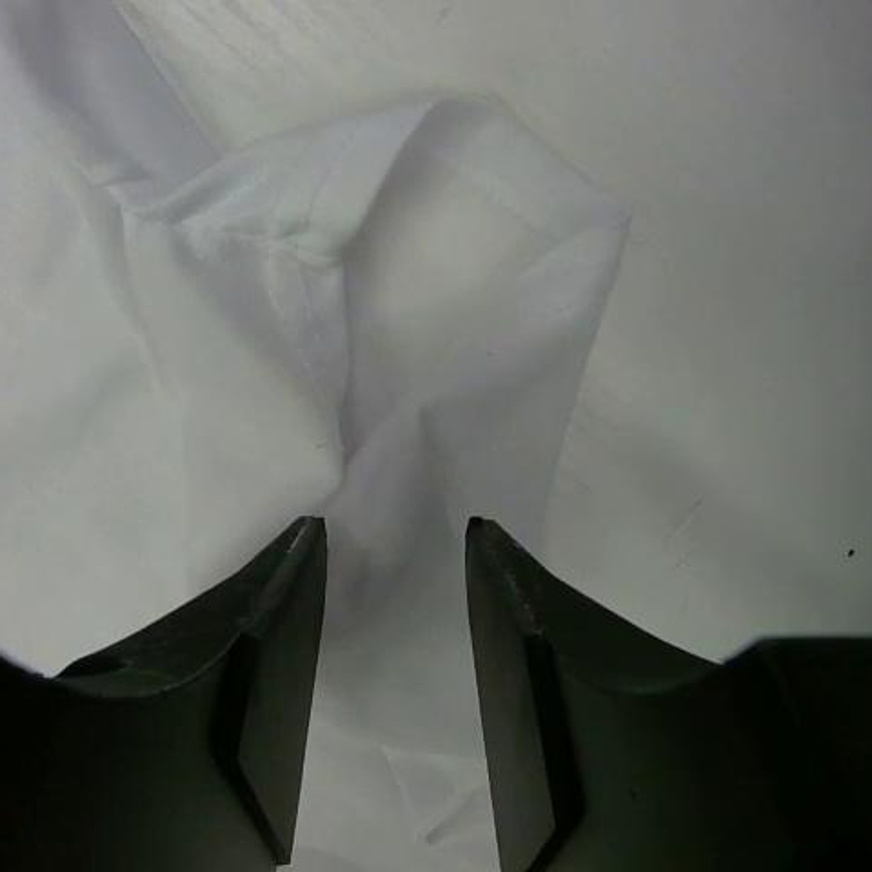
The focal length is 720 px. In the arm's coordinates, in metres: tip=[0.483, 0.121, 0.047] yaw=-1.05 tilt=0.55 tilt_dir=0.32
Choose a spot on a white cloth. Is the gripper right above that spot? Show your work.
White cloth: at (366, 273)
Going straight down, the gripper lands at: (378, 469)
Error right in the picture ≈ -0.002 m
Error up in the picture ≈ 0.049 m
Picture right, in the arm's axes = (cos(yaw), sin(yaw)) = (cos(-1.05), sin(-1.05)) = (0.498, -0.867)
Picture up, in the arm's axes = (-sin(yaw), cos(yaw)) = (0.867, 0.498)
Move = error right · picture right + error up · picture up = -0.002 · (0.498, -0.867) + 0.049 · (0.867, 0.498) = (0.041, 0.026) m
New position = tip + move = (0.483, 0.121) + (0.041, 0.026) = (0.524, 0.147) m
Length of the move = √(0.041² + 0.026²) = 0.049 m
Lined up (within 0.02 m)? 0.049 ≥ 0.02, so no
